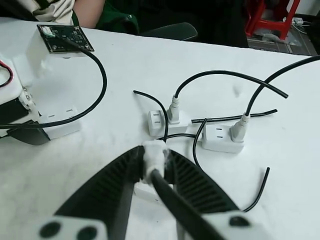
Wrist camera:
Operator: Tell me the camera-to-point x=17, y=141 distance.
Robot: 28.4 centimeters
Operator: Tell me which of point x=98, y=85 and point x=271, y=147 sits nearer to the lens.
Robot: Point x=271, y=147
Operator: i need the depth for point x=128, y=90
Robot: 34.0 centimeters
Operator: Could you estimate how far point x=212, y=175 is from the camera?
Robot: 26.3 centimeters
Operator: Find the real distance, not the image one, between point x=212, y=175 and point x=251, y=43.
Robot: 166.0 centimeters
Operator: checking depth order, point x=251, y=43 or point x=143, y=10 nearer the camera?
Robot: Point x=143, y=10
